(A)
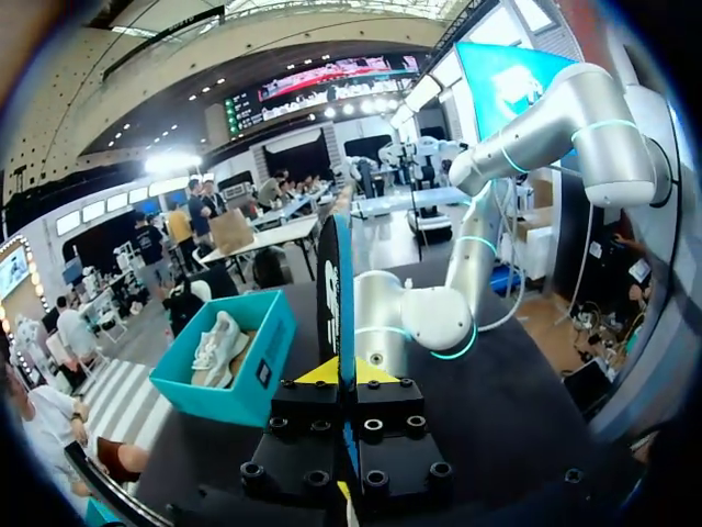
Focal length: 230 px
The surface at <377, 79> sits 4.5 m from the camera.
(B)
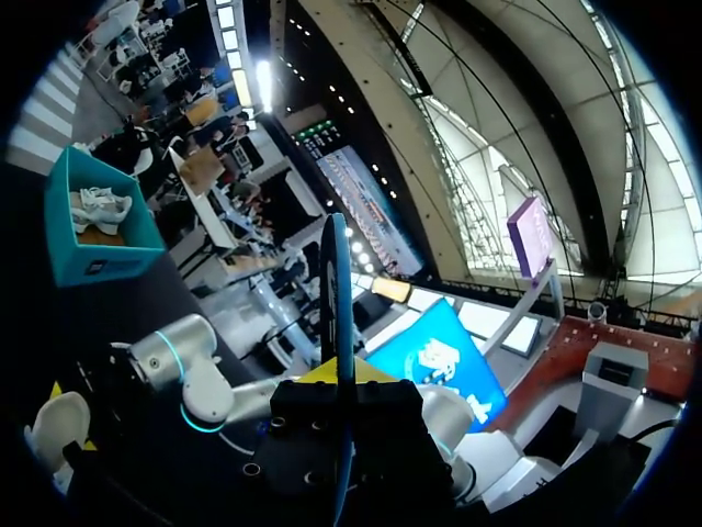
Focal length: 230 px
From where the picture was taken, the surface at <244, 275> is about 2.8 m away.
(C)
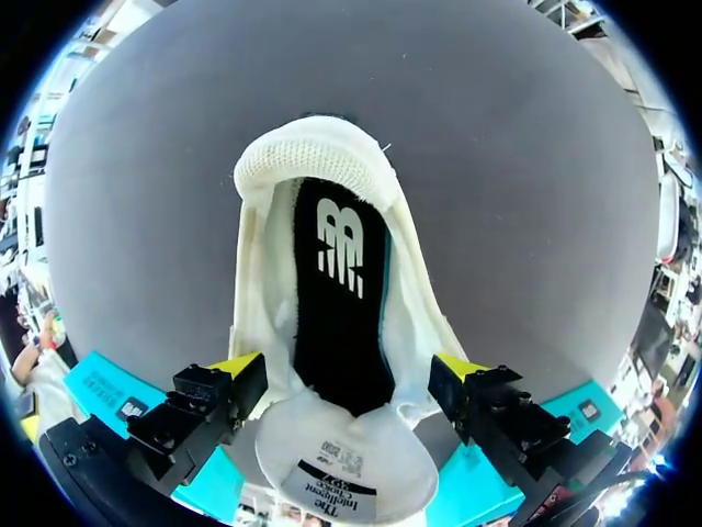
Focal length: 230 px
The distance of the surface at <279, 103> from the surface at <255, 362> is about 0.2 m.
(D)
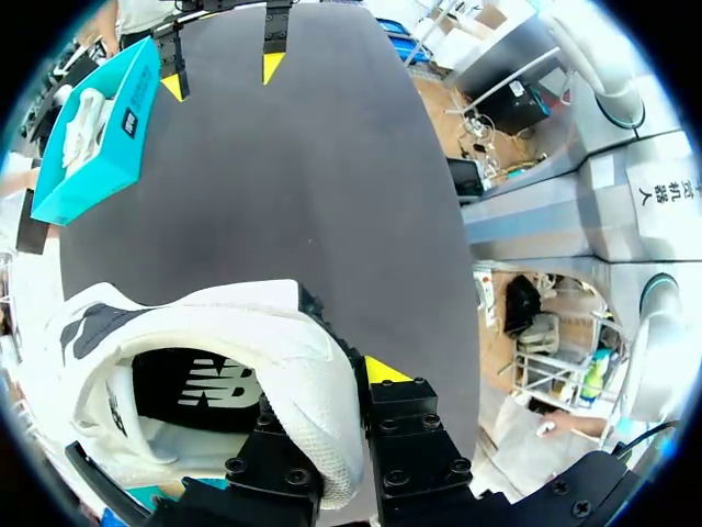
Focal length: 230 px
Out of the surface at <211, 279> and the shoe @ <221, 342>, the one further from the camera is the surface at <211, 279>.
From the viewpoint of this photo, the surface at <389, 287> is 0.4 m away.
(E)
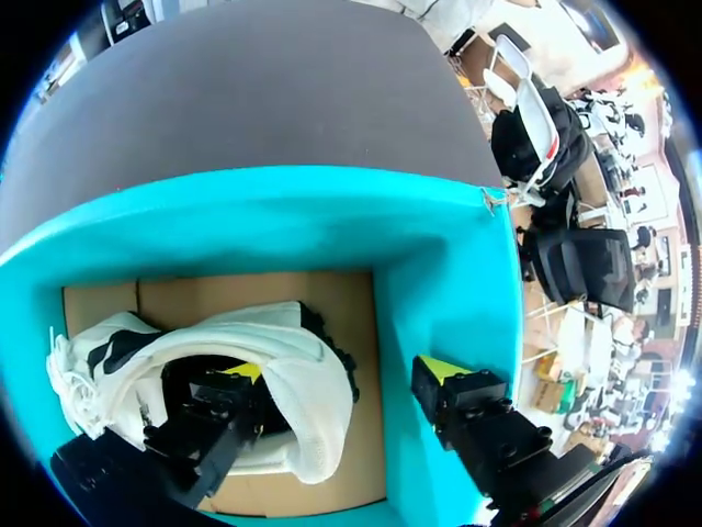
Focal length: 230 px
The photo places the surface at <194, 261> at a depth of 0.1 m.
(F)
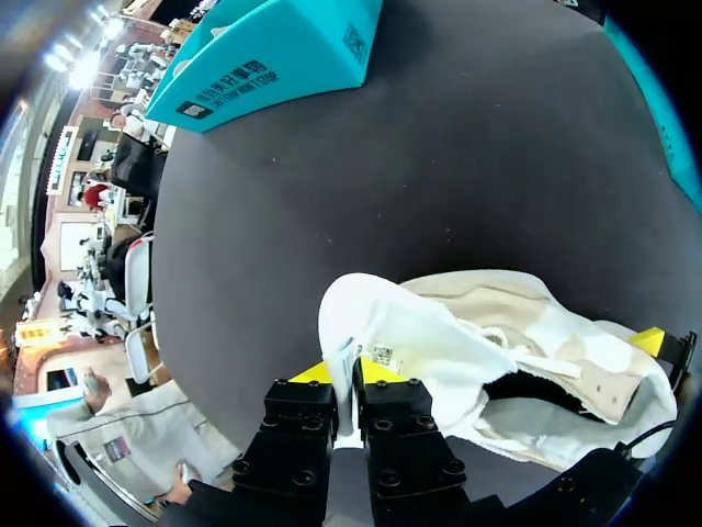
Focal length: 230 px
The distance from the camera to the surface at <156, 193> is 0.9 m.
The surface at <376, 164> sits 0.2 m from the camera.
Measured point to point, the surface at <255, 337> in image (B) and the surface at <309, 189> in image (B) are 4.6 m apart.
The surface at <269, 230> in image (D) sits 0.4 m from the camera.
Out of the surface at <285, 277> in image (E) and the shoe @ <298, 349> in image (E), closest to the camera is the shoe @ <298, 349> in image (E).
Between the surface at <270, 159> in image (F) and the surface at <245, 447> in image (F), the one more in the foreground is the surface at <270, 159> in image (F).
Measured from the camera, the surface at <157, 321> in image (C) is 0.2 m away.
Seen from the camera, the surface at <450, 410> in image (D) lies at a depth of 0.4 m.
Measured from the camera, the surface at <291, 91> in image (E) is 0.2 m away.
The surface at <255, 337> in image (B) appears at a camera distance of 3.1 m.
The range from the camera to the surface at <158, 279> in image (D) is 0.3 m.
